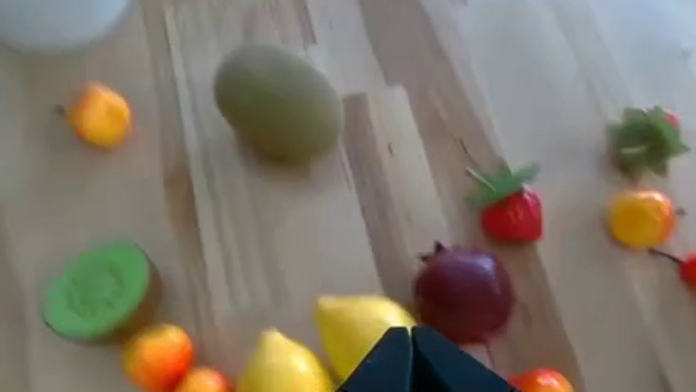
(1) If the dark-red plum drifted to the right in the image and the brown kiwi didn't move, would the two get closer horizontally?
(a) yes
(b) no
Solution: b
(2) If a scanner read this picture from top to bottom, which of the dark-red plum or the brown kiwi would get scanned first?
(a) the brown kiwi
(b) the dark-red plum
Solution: a
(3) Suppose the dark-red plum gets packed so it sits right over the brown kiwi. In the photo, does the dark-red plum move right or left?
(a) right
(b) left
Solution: b
